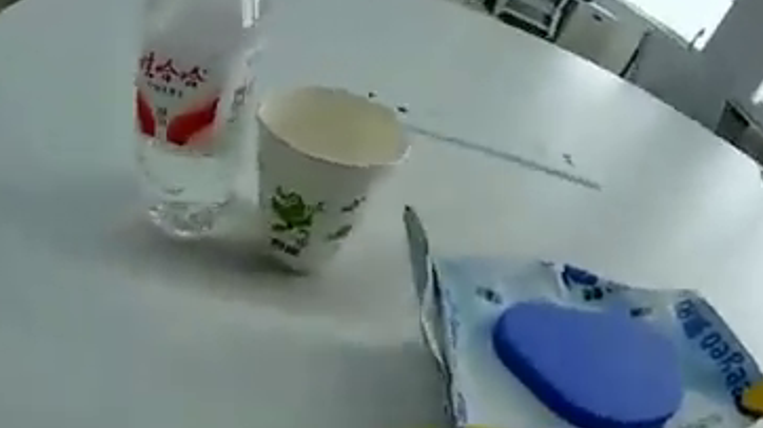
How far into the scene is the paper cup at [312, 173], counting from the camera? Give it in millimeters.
183 millimeters.
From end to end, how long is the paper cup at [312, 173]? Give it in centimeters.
It measures roughly 8.8 centimeters.
